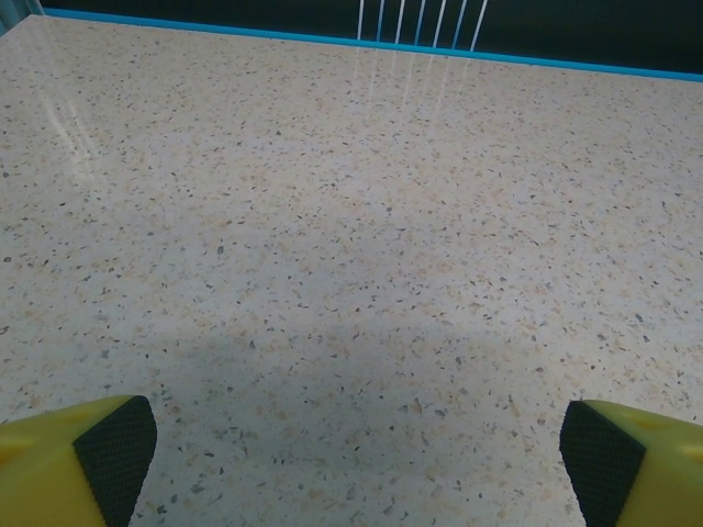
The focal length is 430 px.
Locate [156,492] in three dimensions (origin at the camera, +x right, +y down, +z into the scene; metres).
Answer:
(-0.068, 0.080, 0.147)

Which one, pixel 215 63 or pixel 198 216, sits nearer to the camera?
pixel 198 216

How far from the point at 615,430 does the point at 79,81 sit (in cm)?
37.6

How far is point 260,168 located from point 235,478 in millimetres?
174

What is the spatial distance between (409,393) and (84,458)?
128 millimetres

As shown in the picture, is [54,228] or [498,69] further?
[498,69]

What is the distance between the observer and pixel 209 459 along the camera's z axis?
155 mm

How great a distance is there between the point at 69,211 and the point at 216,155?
87 millimetres

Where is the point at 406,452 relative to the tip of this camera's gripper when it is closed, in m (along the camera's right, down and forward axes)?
(0.020, 0.038, 0.069)

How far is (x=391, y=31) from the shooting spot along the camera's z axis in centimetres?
39.2

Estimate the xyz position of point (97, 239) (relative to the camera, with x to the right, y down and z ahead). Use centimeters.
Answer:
(-13.0, -1.2, 21.6)

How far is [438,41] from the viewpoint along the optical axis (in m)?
0.395

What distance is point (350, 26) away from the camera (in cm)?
39.0

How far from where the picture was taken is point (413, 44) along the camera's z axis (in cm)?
39.9

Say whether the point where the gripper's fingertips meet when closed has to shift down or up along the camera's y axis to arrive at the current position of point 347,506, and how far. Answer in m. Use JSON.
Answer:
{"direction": "down", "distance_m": 0.051}

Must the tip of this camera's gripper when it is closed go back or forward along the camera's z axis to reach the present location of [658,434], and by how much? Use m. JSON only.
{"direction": "back", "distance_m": 0.021}

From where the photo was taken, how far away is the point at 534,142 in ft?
0.990

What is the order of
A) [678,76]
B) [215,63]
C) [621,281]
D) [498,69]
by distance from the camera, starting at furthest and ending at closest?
[678,76]
[498,69]
[215,63]
[621,281]

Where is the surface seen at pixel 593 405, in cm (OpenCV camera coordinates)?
(4.8, 2.8, 8.3)

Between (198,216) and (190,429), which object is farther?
(198,216)

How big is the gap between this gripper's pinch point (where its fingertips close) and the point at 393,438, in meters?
0.080

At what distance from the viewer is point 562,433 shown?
0.304 ft

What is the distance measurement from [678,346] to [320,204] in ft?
0.633

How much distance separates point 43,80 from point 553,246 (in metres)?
0.364

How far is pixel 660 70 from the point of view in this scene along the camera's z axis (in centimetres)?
40.0

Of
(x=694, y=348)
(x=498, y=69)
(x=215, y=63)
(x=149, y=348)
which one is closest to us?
(x=149, y=348)

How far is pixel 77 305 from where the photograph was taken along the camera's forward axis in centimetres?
19.1
